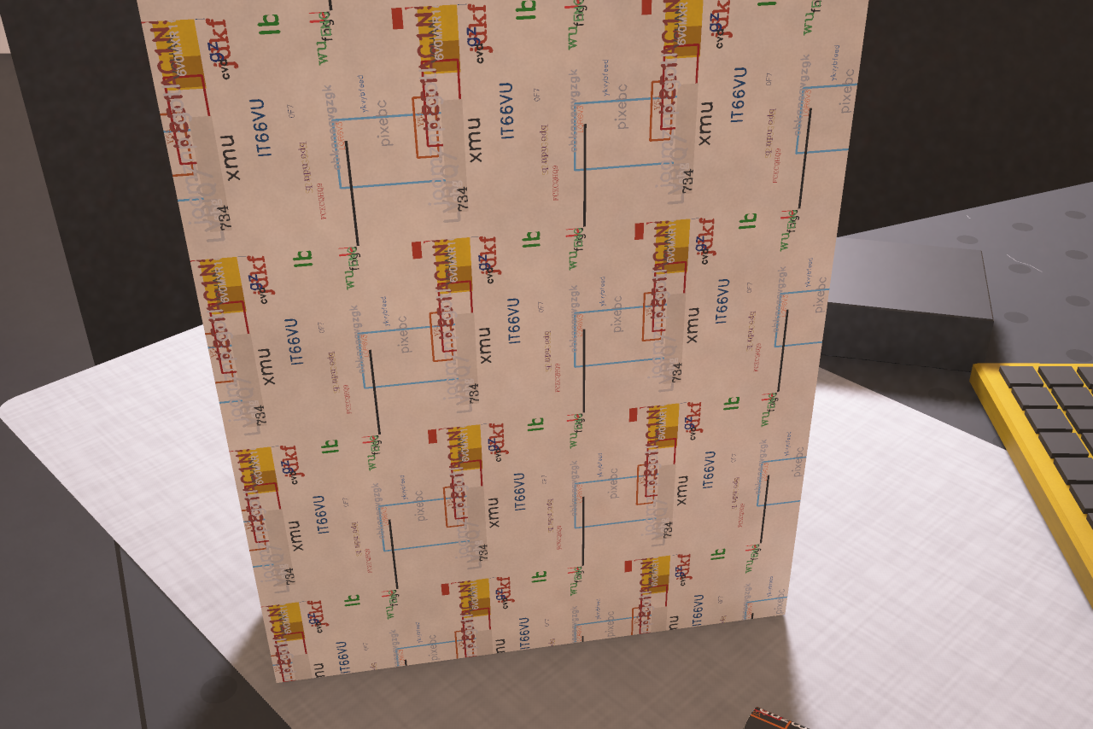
Query: Depth of the spot at [51, 667] from the viewer?
Result: ~124 cm
Query: What distance separates the spot at [618, 540] from the camera?
Result: ~39 cm
Query: Depth-wise, which is further back, the spot at [937, 160] or the spot at [363, 345]?
Result: The spot at [937, 160]
